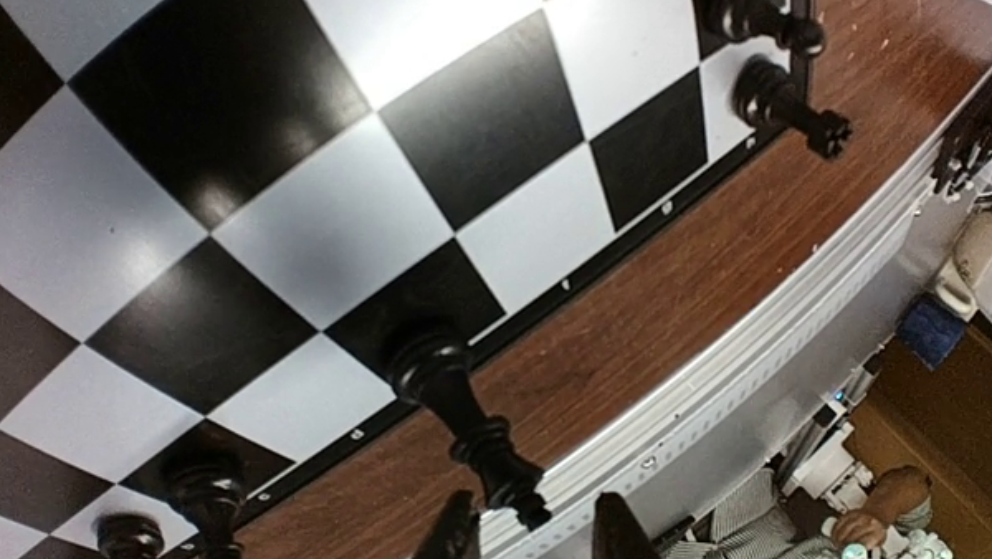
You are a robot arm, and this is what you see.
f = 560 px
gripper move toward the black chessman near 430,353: Left: 1 inch / up: 1 inch / forward: 1 inch
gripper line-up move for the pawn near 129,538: Left: 4 inches / down: 1 inch
